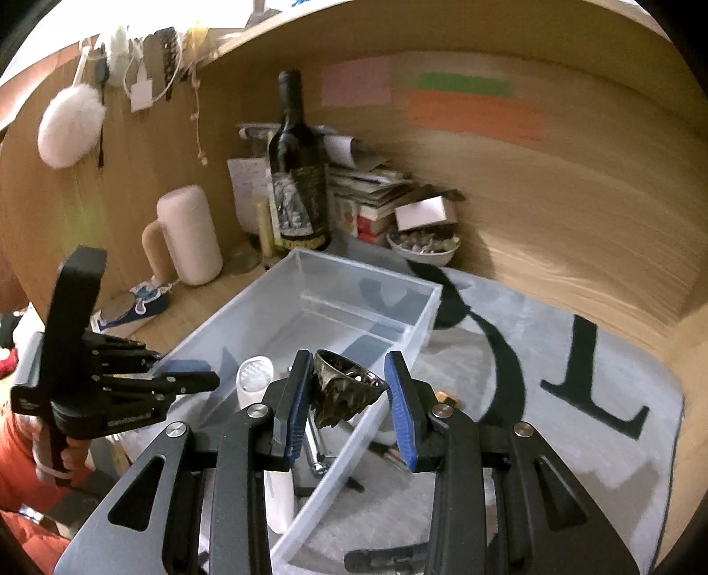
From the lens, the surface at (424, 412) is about 7.9 cm away.
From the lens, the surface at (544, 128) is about 23.5 cm away.
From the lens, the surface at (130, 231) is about 32.0 cm away.
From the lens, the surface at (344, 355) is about 27.2 cm away.
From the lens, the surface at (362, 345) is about 28.2 cm away.
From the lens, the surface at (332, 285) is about 29.7 cm away.
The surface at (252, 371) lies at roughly 21.5 cm from the camera.
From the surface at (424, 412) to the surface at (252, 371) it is 17.4 cm.
